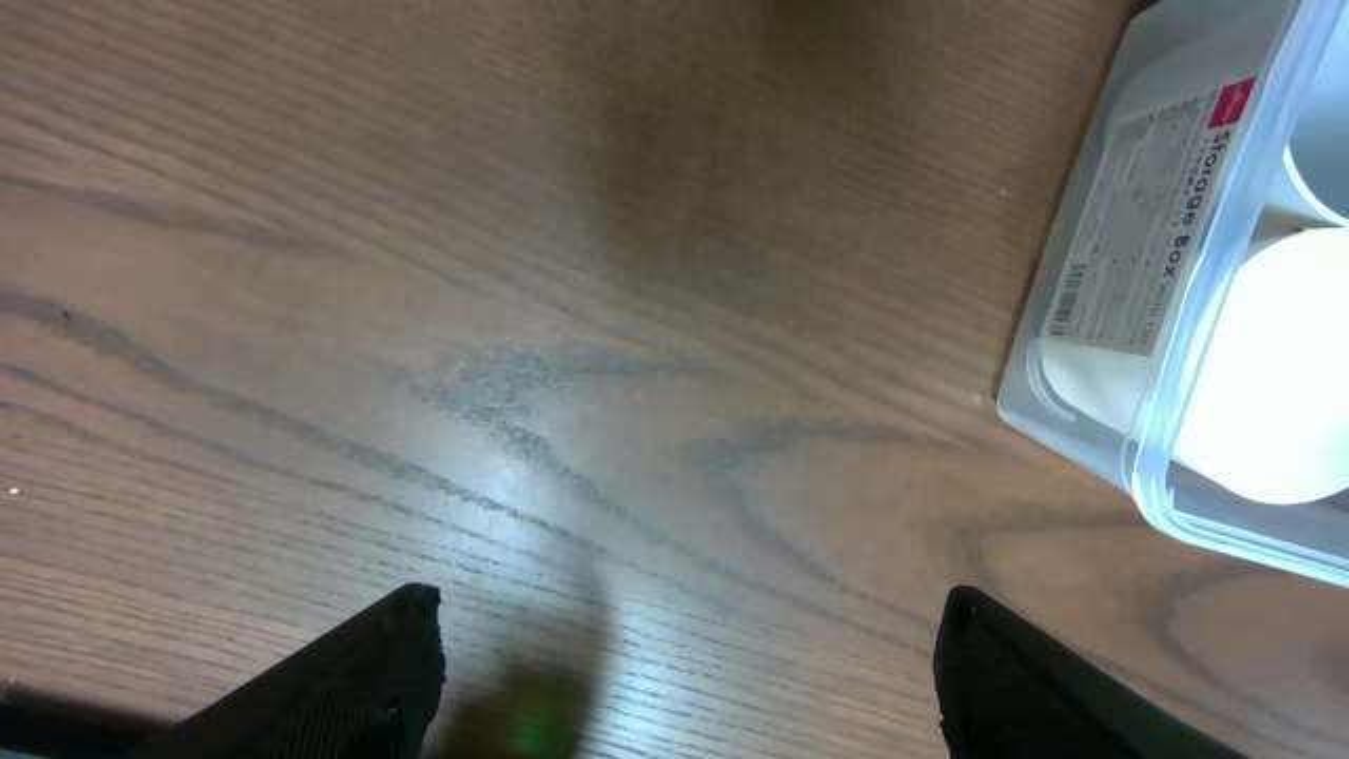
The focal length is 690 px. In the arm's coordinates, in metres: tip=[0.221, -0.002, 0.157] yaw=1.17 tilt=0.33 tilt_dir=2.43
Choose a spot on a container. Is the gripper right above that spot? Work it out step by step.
Container: at (1196, 157)
Where the gripper would land: (637, 407)
Gap right in the picture ≈ 0.148 m
Gap up in the picture ≈ 0.083 m
Picture right, in the arm's axes = (cos(yaw), sin(yaw)) = (cos(1.17), sin(1.17)) = (0.390, 0.921)
Picture up, in the arm's axes = (-sin(yaw), cos(yaw)) = (-0.921, 0.390)
Move = gap right × picture right + gap up × picture up = 0.148 × (0.390, 0.921) + 0.083 × (-0.921, 0.390) = (-0.019, 0.169) m
Goal = tip + move = (0.221, -0.002) + (-0.019, 0.169) = (0.202, 0.167) m
Length of the move = √((-0.019)² + 0.169²) = 0.170 m
Lined up (within 0.02 m)? 0.170 ≥ 0.02, so no
